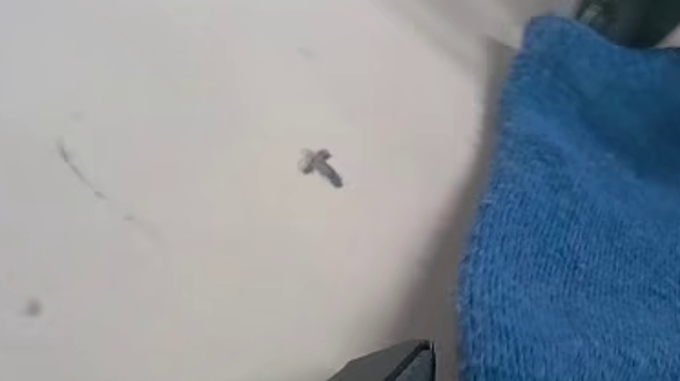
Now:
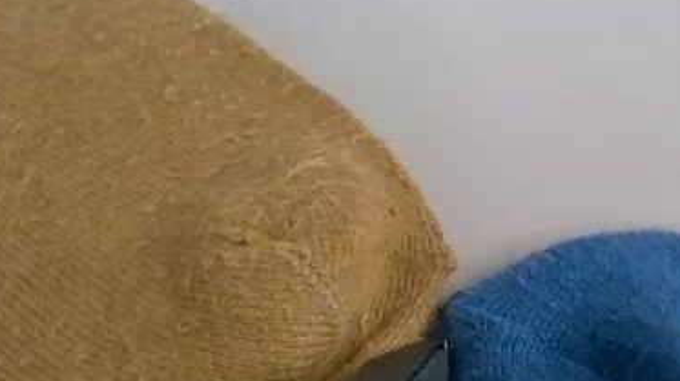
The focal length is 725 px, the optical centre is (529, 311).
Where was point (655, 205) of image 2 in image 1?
out of view
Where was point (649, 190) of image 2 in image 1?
out of view
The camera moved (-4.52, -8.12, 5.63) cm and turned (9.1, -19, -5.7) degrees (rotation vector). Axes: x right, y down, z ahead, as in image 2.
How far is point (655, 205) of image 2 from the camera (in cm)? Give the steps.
Same point in image 1: out of view, so can't triangulate
Estimated depth ≈ 13.3 cm
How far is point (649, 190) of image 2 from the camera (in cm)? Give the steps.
Same point in image 1: out of view, so can't triangulate
Estimated depth ≈ 13.5 cm
